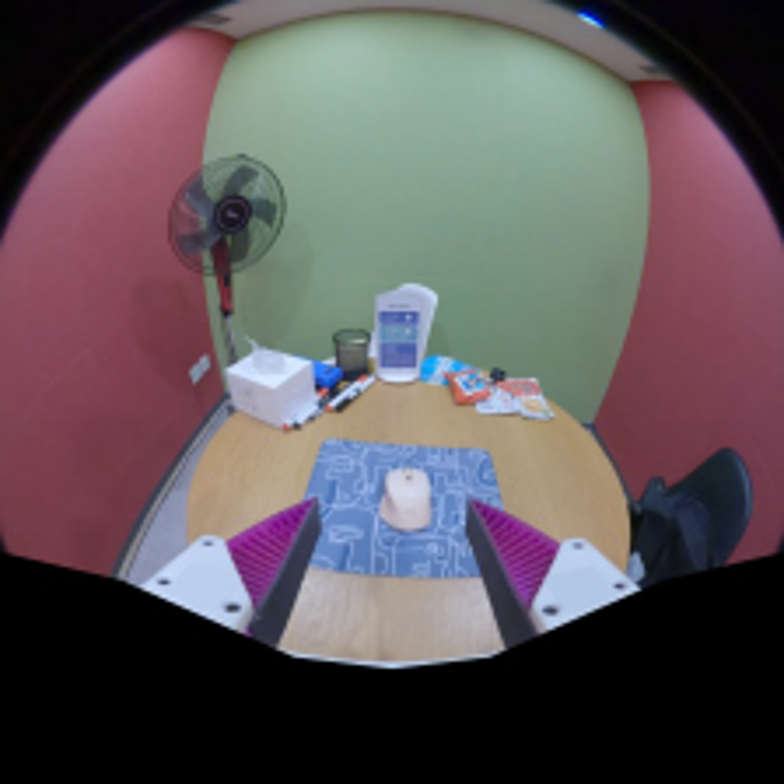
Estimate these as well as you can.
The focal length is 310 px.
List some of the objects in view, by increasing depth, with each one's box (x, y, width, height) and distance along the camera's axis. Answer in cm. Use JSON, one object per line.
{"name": "white computer mouse", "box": [378, 469, 52, 63], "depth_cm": 39.9}
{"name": "blue patterned placemat", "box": [304, 441, 196, 137], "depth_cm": 45.8}
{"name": "white tissue box", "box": [228, 354, 87, 73], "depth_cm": 52.0}
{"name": "white electronic device", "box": [374, 284, 60, 98], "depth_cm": 65.2}
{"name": "blue object", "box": [301, 357, 42, 31], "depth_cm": 65.6}
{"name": "orange snack packet", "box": [444, 371, 46, 35], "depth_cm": 67.5}
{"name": "black mesh pen holder", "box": [332, 329, 39, 53], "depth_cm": 68.3}
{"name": "black pedestal fan", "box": [168, 154, 119, 210], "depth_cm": 76.1}
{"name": "blue object", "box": [420, 357, 56, 28], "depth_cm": 78.1}

